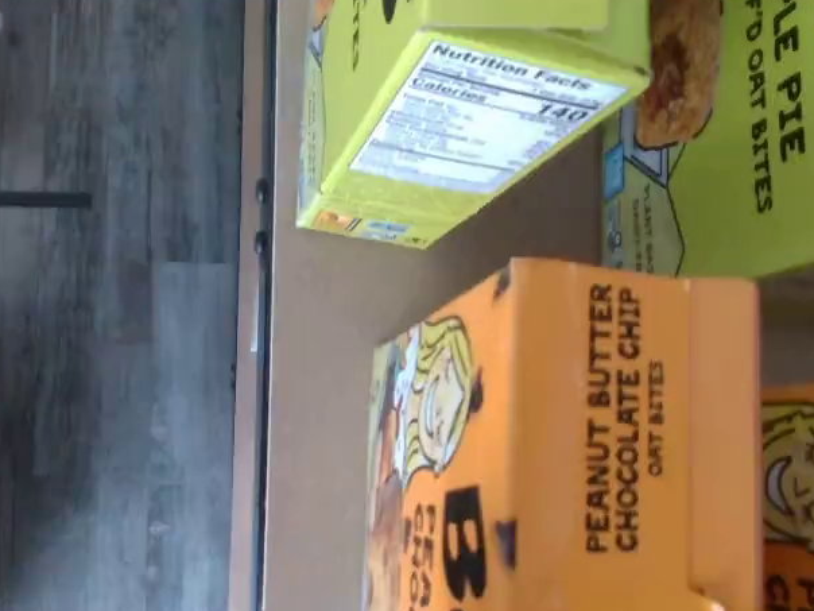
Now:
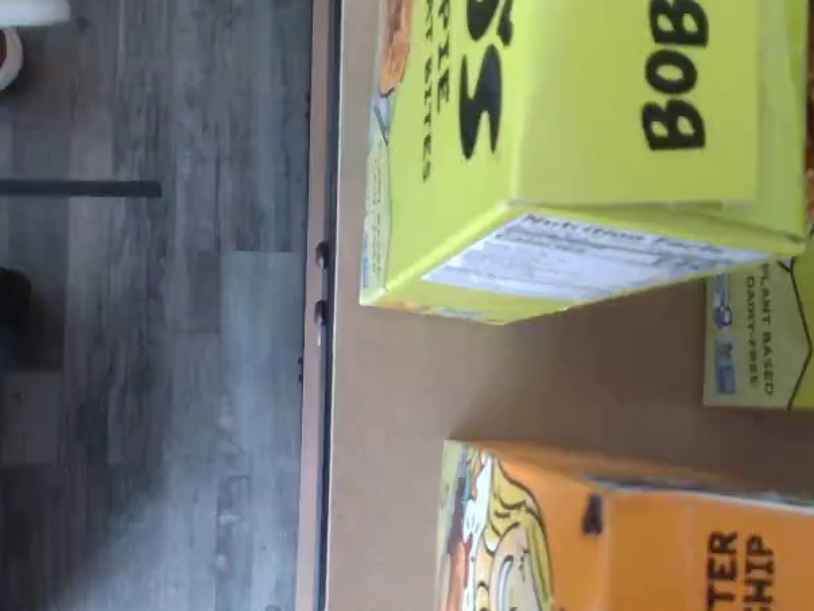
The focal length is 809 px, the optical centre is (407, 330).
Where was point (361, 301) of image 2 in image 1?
[298, 223]
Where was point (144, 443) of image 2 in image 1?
[73, 453]
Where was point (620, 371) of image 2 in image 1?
hidden
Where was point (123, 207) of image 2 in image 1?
[53, 217]
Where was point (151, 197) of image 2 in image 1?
[82, 208]
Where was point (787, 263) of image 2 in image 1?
[663, 179]
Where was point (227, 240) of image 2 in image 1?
[158, 251]
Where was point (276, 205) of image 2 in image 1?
[209, 218]
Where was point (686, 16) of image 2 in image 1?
out of view
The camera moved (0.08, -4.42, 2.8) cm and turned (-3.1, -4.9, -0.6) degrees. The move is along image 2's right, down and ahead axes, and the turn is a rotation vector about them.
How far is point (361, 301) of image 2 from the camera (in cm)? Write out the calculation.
Match in image 1: (298, 223)
Lens distortion: small
Without the rotation = (298, 223) rotated by (3.1, 4.9, 0.6) degrees = (369, 178)
Disparity in y = 178 - 301 = -123 px
Pixels from centre = 178 - 330 = -152 px
Depth = (focal length · move down - pixels from centre · move ahead) / disparity = (809 · (-4.42) - (-152) · 2.8) / (-123) = (-3575.78 - (-425.6)) / (-123) = -3150.18 / (-123) = 25.6 cm
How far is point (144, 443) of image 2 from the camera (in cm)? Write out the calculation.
Match in image 1: (73, 453)
Lens distortion: small
Without the rotation = (73, 453) rotated by (3.1, 4.9, 0.6) degrees = (152, 402)
Disparity in y = 402 - 443 = -41 px
Pixels from centre = 402 - 330 = 72 px
Depth = (focal length · move down - pixels from centre · move ahead) / disparity = (809 · (-4.42) - 72 · 2.8) / (-41) = (-3575.78 - 201.6) / (-41) = -3777.38 / (-41) = 92.1 cm
